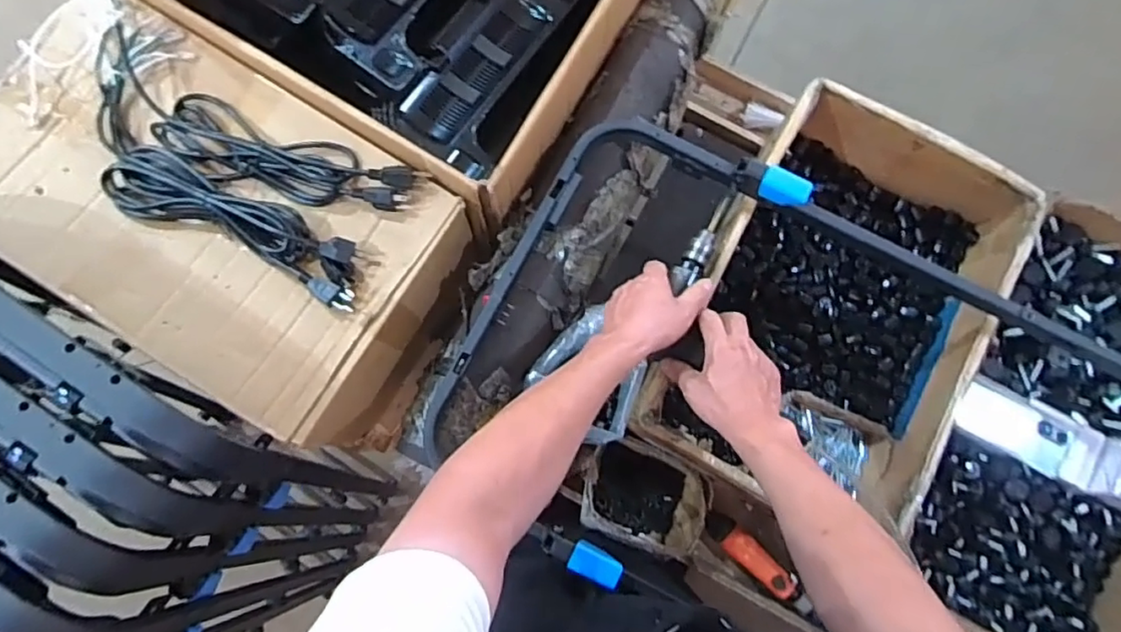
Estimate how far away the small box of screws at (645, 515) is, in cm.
85.1
